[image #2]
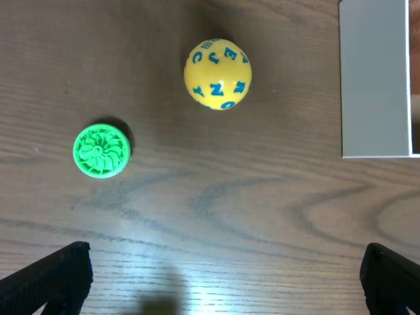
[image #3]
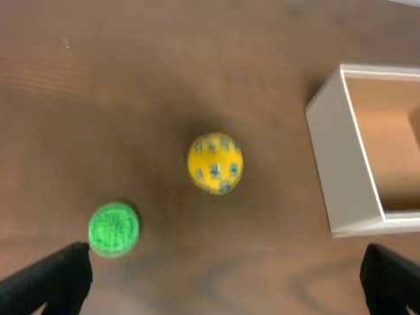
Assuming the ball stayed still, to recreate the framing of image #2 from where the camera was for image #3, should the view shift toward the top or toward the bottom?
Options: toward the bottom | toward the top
toward the bottom
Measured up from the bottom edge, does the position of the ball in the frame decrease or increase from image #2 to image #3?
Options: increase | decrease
decrease
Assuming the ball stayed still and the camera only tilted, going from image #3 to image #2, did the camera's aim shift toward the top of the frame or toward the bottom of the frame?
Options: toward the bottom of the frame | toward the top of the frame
toward the bottom of the frame
